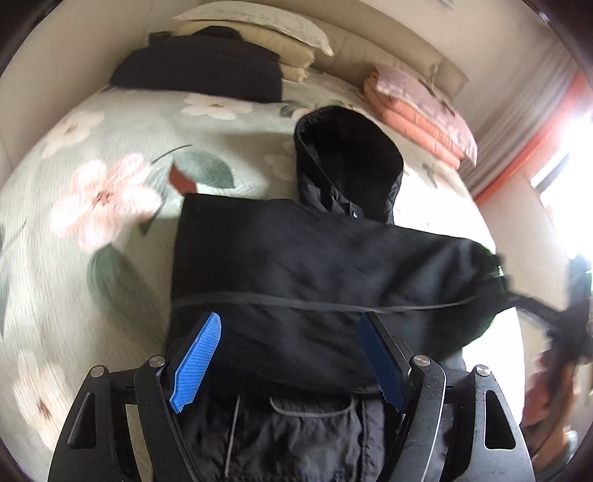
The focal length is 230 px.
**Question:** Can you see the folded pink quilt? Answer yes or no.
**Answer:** yes

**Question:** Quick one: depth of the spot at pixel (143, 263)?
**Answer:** 241 mm

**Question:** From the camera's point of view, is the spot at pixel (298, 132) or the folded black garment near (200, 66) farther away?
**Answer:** the folded black garment near (200, 66)

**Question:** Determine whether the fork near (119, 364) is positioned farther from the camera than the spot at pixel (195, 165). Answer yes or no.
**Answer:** not visible

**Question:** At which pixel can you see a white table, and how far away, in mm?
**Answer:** white table not found

